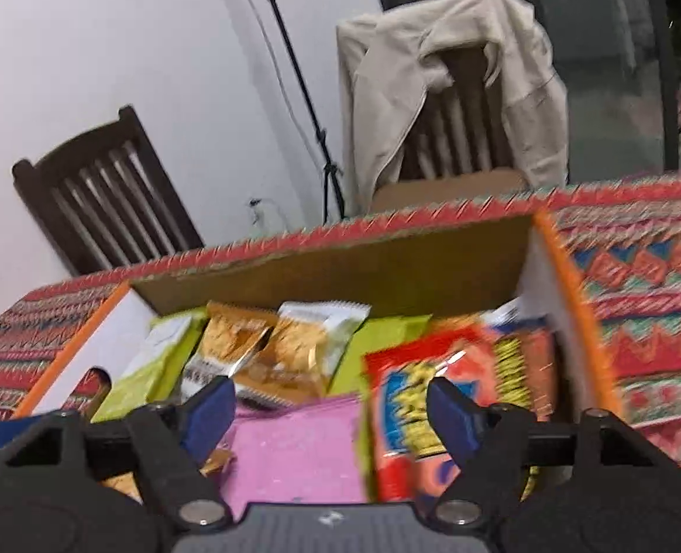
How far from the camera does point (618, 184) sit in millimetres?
372

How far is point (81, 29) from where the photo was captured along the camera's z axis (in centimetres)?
83.8

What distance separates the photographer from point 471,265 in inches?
10.68

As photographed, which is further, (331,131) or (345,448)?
(331,131)

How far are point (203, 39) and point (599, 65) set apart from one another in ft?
5.978

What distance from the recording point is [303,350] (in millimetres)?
250

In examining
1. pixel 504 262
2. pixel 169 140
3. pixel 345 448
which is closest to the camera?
pixel 345 448

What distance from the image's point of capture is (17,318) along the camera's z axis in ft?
1.932

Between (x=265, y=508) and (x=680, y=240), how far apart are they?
36.7cm

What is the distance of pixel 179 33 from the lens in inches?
48.63

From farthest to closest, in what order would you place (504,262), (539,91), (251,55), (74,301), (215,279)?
(251,55), (539,91), (74,301), (215,279), (504,262)

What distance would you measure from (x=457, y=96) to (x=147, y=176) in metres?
0.801

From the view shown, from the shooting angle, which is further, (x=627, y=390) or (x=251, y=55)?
(x=251, y=55)

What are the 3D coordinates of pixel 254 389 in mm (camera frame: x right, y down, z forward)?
(-49, 65, 241)

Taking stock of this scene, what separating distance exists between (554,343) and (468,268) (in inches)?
3.63

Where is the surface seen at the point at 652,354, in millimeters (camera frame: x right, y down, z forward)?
(185, 46, 206)

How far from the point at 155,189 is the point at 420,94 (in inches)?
27.72

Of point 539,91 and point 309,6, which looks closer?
point 539,91

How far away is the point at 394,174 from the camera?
1.086 metres

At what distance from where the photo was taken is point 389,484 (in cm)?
16.5

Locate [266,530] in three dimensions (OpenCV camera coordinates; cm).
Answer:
(-1.0, 3.5, 5.1)

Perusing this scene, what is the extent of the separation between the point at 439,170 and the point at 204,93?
0.850 metres

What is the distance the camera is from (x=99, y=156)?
875 mm
